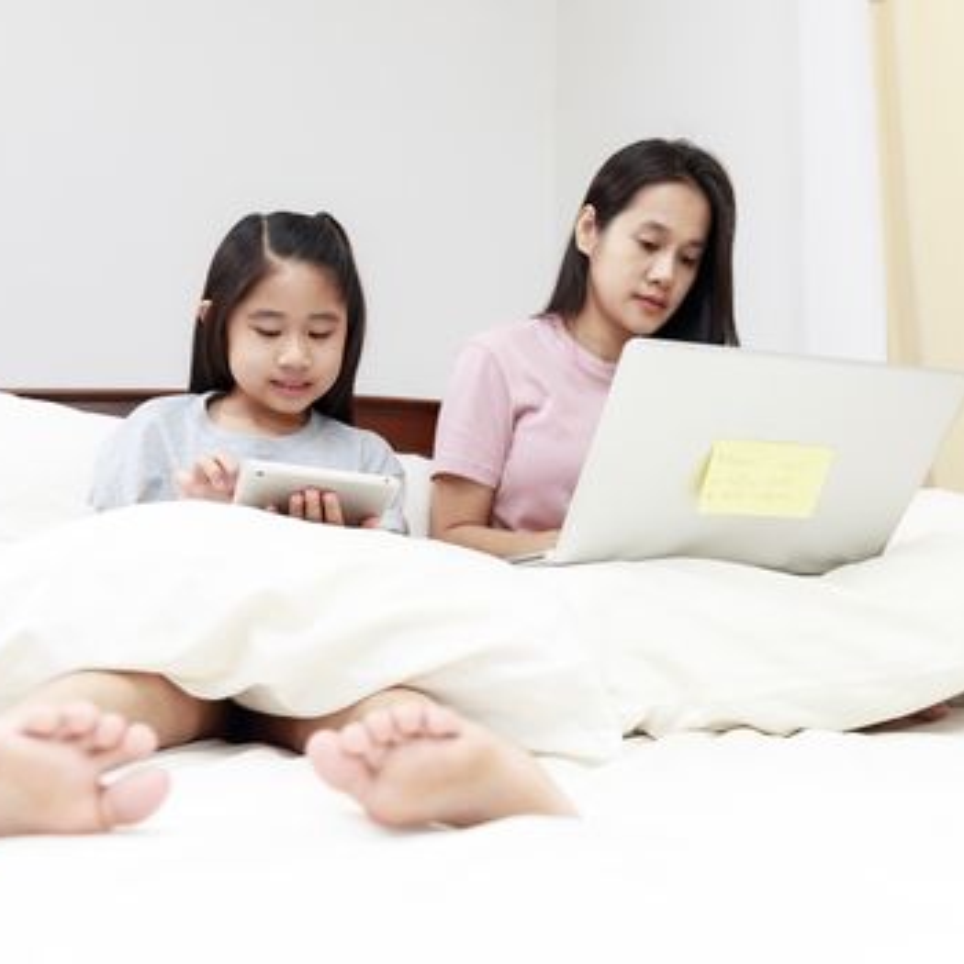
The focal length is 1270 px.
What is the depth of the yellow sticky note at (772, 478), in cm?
91.5
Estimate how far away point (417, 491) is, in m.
1.49
